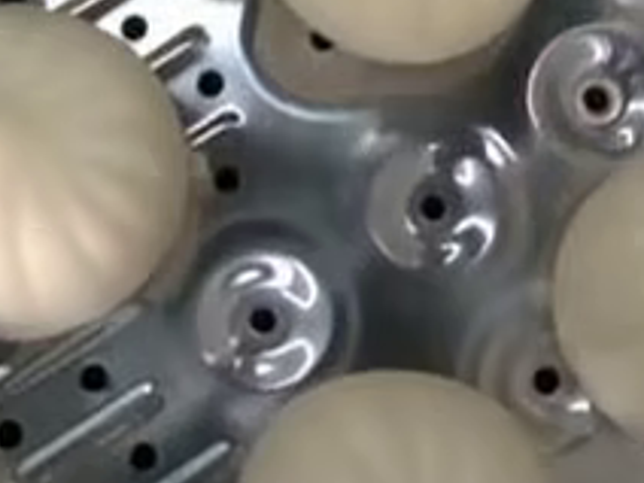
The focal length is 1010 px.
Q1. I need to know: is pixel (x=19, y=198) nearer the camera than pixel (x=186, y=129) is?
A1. Yes.

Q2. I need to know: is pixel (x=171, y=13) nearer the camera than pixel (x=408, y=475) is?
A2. No.

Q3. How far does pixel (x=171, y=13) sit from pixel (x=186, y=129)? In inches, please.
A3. 1.2

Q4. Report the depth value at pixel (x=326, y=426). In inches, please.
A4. 9.1

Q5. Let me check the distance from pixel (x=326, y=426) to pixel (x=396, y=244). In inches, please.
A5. 2.0

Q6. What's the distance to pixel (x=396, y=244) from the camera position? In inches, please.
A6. 10.0

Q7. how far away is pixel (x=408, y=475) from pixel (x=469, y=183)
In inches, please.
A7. 3.0

